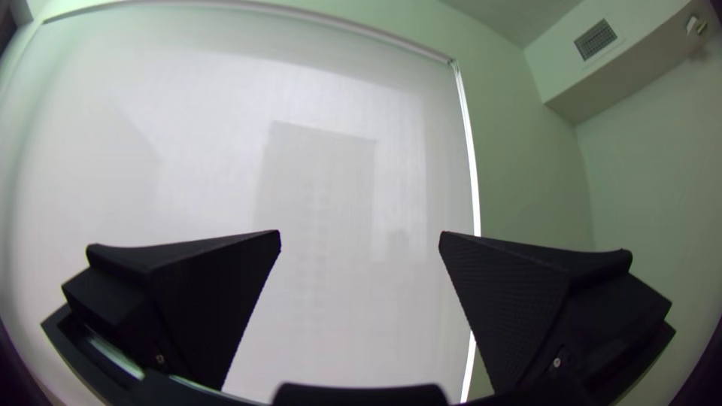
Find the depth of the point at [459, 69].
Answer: about 77.5 centimetres
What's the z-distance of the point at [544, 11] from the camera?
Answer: about 85.4 centimetres
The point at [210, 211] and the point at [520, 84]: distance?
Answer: about 119.8 centimetres
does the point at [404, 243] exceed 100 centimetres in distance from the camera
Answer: no
